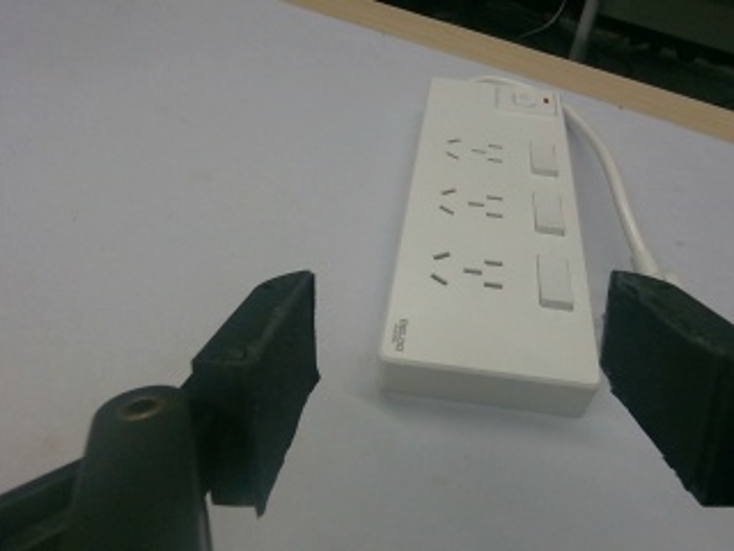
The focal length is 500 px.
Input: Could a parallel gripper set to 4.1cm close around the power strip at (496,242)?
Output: No.
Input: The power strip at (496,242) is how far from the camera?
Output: 23.2cm.
